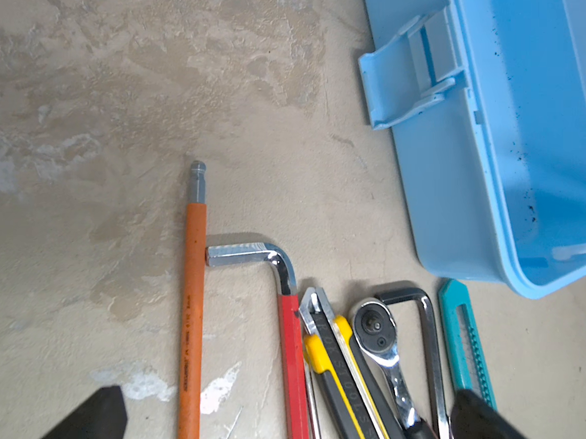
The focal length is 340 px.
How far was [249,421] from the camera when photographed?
18.8cm

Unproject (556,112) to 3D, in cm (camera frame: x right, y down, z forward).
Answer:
(20.9, -7.9, 27.3)

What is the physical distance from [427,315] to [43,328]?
22.6 centimetres

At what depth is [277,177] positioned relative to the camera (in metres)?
0.21

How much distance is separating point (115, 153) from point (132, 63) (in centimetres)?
4.8

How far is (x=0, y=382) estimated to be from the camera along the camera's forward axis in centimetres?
14.6

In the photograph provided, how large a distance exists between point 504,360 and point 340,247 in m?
0.17

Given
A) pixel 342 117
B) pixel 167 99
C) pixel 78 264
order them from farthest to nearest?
pixel 342 117 > pixel 167 99 > pixel 78 264

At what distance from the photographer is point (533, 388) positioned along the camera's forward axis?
283 mm

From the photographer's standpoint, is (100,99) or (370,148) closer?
(100,99)

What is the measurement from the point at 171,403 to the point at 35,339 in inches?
2.72

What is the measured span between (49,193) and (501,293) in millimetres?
316

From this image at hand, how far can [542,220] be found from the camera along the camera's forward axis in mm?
296

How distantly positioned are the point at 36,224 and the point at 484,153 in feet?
0.73

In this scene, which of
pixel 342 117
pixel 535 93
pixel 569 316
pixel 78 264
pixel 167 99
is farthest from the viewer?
pixel 569 316

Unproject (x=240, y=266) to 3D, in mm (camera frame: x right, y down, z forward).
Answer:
(-31, 25, 194)

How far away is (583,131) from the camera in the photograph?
0.26m

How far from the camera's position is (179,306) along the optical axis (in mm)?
178

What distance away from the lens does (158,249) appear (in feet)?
0.58

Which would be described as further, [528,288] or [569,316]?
[569,316]

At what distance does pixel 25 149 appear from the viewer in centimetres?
15.7

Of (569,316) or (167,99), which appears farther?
(569,316)

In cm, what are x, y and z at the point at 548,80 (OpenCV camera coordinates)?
(20.3, -10.4, 27.4)
